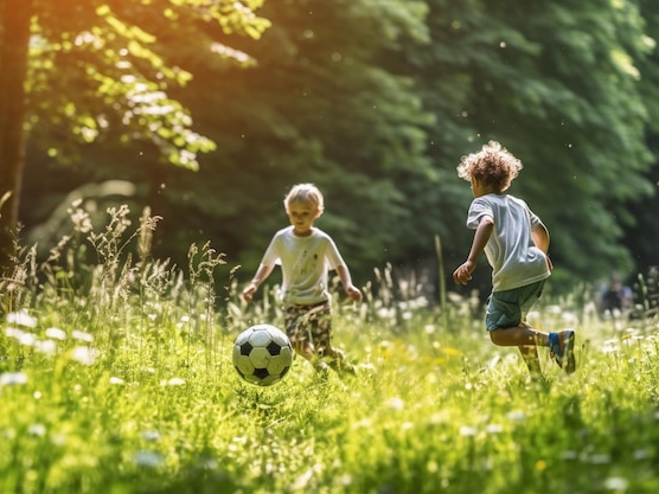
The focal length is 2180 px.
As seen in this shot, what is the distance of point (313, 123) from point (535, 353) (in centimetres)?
1728

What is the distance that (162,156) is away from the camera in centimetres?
2289

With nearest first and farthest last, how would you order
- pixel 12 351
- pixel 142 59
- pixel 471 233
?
1. pixel 12 351
2. pixel 142 59
3. pixel 471 233

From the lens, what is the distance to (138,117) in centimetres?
2231

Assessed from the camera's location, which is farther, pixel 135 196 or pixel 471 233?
pixel 471 233

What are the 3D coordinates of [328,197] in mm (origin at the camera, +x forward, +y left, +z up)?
(31433, 9, 719)

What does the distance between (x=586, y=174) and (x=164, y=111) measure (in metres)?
17.0

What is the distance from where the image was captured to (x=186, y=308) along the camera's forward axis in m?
19.0

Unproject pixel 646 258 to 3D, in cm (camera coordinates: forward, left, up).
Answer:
(4715, -688, -26)

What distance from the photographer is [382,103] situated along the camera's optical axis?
3125 centimetres

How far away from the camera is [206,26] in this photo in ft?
97.9

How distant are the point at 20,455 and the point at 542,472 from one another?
6.71 feet

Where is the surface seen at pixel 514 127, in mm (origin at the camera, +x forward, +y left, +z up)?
(37028, -3158, 2038)

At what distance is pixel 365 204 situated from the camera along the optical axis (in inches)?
1239

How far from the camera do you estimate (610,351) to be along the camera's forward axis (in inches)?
598

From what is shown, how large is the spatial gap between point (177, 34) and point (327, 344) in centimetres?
765

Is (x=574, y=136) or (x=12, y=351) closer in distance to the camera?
(x=12, y=351)

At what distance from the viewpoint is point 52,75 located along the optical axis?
22.3m

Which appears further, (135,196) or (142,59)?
(135,196)

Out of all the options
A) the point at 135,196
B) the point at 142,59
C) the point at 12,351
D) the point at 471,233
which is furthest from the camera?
the point at 471,233

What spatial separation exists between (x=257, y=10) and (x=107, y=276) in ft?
57.0

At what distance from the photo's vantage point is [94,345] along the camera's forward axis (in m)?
13.6

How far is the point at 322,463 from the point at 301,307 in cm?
594
